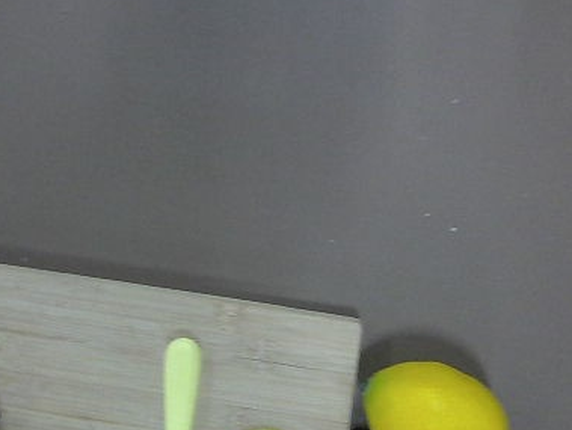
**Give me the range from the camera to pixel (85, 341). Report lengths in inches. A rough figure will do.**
17 inches

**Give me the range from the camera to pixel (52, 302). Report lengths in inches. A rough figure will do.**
17 inches

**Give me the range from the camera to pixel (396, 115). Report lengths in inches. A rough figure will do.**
18 inches

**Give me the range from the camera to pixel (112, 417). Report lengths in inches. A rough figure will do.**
17 inches

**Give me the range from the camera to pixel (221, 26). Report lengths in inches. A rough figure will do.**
18 inches

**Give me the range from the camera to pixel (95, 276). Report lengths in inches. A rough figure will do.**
18 inches

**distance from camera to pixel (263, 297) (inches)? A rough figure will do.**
18 inches

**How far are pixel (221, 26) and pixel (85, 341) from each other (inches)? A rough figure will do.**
9 inches

